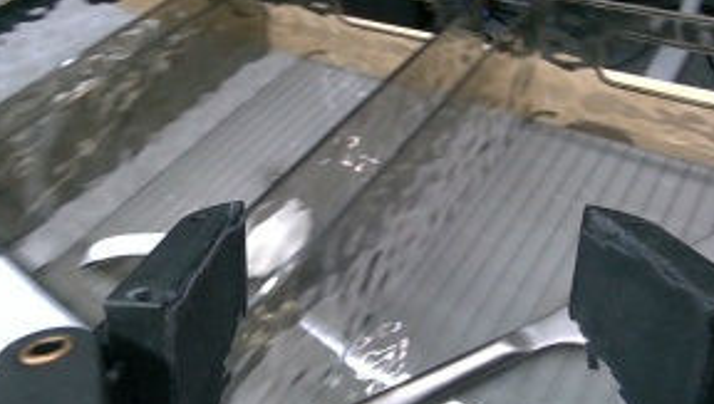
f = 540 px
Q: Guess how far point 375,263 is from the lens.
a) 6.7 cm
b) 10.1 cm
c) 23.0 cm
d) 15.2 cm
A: c
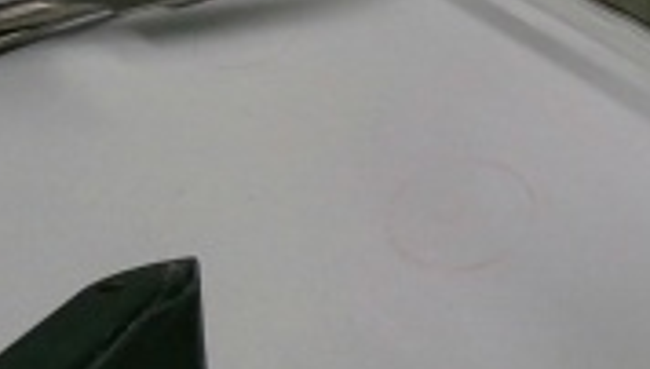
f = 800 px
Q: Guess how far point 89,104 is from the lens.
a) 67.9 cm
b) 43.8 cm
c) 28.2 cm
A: c
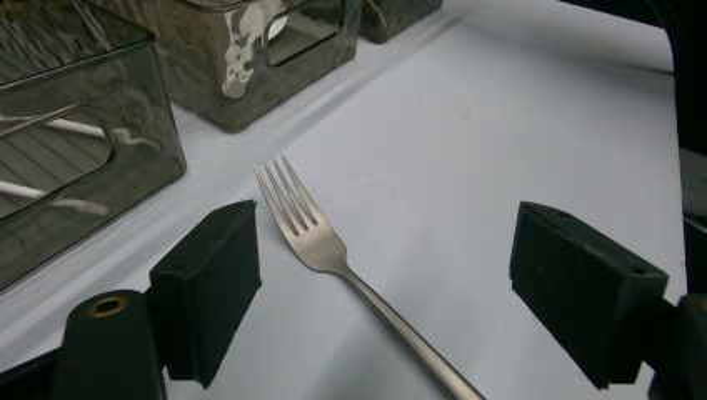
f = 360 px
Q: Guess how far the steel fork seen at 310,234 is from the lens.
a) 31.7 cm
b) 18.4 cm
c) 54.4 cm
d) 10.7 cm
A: b
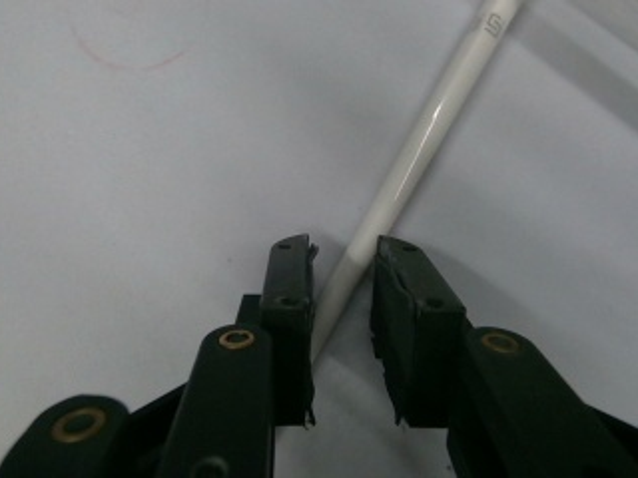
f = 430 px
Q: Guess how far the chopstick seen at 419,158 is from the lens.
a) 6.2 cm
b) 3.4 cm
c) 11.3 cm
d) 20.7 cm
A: c
